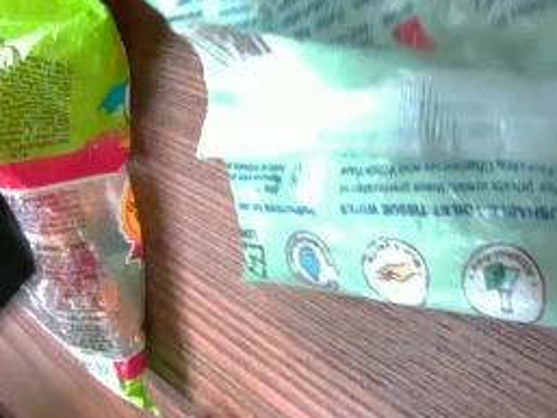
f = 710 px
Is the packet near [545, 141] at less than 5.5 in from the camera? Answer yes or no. Yes.
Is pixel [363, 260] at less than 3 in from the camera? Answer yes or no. No.
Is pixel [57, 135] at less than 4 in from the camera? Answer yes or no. No.
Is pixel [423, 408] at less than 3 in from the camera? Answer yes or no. No.
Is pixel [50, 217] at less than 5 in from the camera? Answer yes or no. No.
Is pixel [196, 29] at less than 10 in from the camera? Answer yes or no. Yes.
